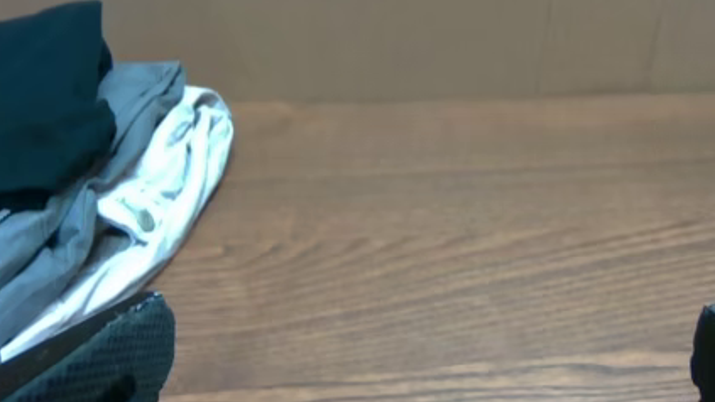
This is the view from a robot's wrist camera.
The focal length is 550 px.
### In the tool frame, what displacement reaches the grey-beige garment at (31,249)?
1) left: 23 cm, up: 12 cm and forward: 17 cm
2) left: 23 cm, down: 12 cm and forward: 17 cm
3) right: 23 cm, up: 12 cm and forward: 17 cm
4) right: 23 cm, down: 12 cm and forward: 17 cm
2)

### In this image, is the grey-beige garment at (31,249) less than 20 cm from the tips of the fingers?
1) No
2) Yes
1)

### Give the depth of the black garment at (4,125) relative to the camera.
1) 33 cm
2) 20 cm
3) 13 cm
1)

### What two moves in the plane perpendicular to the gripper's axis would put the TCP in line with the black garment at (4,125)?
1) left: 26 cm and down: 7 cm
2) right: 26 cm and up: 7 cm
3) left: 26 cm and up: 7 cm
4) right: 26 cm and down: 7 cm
1)

